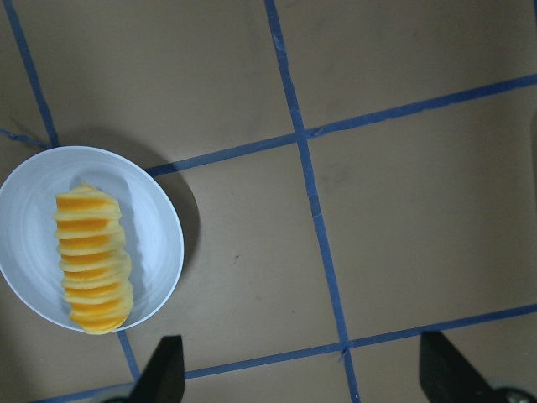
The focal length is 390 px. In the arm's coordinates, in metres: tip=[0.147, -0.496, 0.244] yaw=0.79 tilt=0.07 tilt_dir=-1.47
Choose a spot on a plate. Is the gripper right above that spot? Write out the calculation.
Plate: at (30, 269)
Going straight down, the gripper lands at: (292, 217)
Error right in the image ≈ -0.284 m
Error up in the image ≈ -0.052 m
Image right, in the arm's axes = (cos(yaw), sin(yaw)) = (cos(0.79), sin(0.79)) = (0.704, 0.710)
Image up, in the arm's axes = (-sin(yaw), cos(yaw)) = (-0.710, 0.704)
Move = error right * image right + error up * image up = -0.284 * (0.704, 0.710) + (-0.052) * (-0.710, 0.704) = (-0.163, -0.238) m
Goal = tip + move = (0.147, -0.496) + (-0.163, -0.238) = (-0.016, -0.734) m
Distance to move = sqrt((-0.163)^2 + (-0.238)^2) = 0.288 m
Lined up (within 0.02 m)? 0.288 >= 0.02, so no
